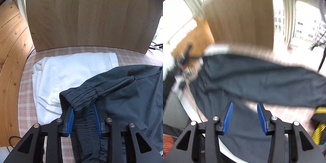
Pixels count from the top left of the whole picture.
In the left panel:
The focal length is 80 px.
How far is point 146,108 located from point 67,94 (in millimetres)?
212

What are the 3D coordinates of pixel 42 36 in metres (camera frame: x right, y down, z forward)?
(-0.134, -0.154, 0.204)

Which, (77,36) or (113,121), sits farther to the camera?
(77,36)

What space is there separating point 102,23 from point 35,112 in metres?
0.34

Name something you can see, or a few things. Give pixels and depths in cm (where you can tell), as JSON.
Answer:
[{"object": "counter", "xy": [26, 112], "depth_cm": 15.8}, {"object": "folded white garment", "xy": [73, 77], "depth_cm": 17.2}, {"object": "dark grey trousers", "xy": [129, 95]}, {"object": "wooden board", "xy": [91, 25], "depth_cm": 20.9}]

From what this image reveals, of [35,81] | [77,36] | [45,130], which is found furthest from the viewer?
[77,36]

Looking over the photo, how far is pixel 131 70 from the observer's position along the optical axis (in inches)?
6.91

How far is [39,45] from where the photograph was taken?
0.749 ft

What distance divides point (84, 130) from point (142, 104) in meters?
0.17

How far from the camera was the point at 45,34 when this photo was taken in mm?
202

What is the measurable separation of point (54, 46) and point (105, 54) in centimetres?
18.2

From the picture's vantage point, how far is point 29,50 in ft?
0.81

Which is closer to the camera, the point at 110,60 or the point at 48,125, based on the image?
the point at 48,125

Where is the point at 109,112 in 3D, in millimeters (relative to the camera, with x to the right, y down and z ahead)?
(57, 62, 138)

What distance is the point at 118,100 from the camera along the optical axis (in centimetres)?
14.7

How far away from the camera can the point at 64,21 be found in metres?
0.18

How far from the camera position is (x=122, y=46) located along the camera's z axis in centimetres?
28.6

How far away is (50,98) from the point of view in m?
0.14
